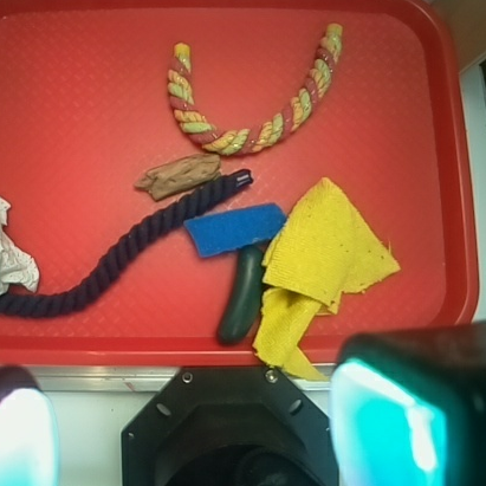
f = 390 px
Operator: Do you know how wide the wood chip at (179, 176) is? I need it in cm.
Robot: 2.3 cm
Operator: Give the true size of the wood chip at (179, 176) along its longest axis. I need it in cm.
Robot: 6.4 cm
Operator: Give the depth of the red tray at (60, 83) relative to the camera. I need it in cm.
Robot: 30.5 cm
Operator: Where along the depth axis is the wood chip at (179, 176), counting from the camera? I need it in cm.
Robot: 28.6 cm
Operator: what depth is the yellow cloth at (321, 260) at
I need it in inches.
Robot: 10.3 in
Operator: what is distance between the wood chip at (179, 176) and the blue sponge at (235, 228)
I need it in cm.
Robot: 5.7 cm
